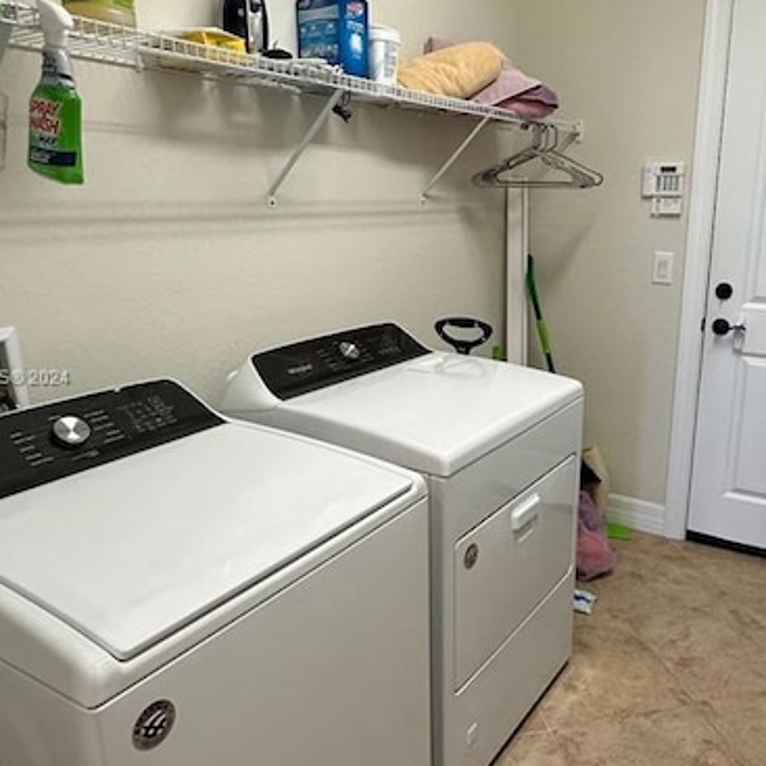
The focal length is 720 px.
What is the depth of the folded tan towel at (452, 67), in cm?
210.7
